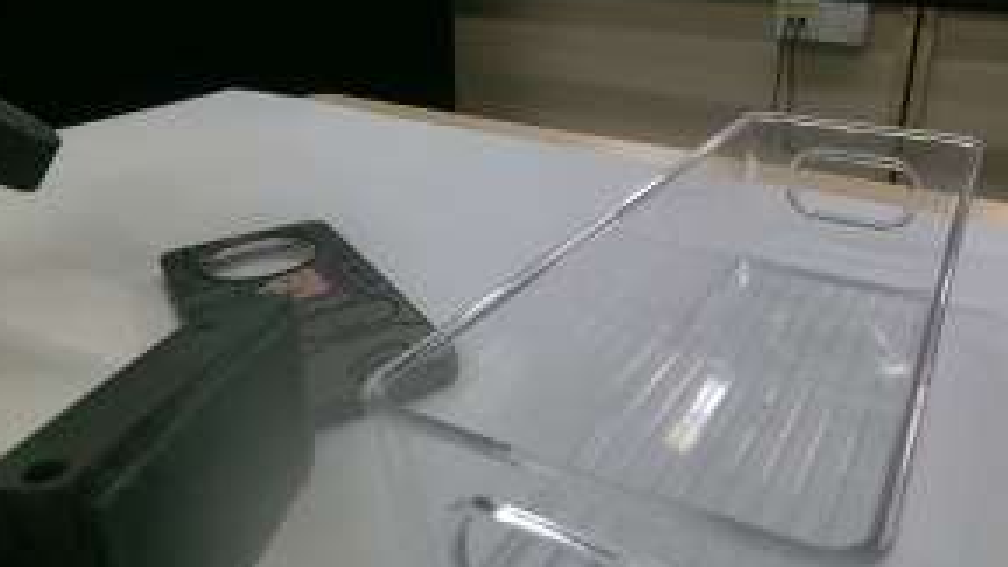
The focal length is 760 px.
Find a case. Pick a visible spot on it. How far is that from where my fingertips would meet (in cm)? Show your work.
Where the fingertips would meet: at (668, 312), depth ≈ 11.2 cm
Case: at (652, 456), depth ≈ 24.1 cm
Forward = object depth - fingertip depth = 24.1 - 11.2 = 12.9 cm
Right of the fingertips ≈ 0.5 cm
Down from the fingertips ≈ 5.3 cm
Straight-line distance = √(forward² + right² + down²) = √(12.9² + 0.5² + 5.3²) = 14.0 cm
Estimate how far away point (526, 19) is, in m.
1.737
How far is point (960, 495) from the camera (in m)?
0.225
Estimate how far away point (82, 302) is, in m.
0.333
